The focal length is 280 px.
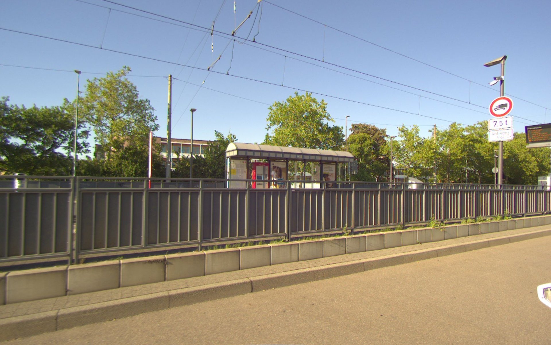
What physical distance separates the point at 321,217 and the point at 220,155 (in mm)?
27408

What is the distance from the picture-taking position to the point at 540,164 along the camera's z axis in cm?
6525

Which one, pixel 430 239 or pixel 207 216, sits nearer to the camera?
pixel 207 216

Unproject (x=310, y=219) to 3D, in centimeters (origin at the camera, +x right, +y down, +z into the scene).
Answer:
(57, 74, 488)

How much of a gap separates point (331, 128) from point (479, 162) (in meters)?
40.6

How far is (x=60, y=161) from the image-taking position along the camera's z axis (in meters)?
24.4

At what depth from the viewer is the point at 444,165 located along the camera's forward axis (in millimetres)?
53464

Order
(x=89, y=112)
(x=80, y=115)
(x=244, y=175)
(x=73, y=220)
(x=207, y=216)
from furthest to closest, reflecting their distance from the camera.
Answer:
(x=89, y=112) → (x=80, y=115) → (x=244, y=175) → (x=207, y=216) → (x=73, y=220)

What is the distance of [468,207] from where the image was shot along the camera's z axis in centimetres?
731

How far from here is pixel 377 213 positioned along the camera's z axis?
5.70m

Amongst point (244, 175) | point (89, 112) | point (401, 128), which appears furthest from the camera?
point (401, 128)

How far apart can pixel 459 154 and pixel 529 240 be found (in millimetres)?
48294

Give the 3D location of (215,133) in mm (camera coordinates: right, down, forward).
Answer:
(-6928, -4400, 31576)

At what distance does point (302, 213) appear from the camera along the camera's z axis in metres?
4.82

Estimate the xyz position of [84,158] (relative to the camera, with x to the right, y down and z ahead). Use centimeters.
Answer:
(-1736, -138, 2538)

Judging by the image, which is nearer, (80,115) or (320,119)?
(80,115)

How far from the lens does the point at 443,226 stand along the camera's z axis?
6.67 m

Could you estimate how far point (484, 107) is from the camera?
8.29m

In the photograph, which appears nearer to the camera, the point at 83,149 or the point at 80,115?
the point at 80,115

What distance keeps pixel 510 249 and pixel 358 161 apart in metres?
44.0

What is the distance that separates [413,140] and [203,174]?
32.8m

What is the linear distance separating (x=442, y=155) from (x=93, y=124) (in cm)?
5689

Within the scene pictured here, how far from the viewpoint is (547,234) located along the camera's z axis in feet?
27.4
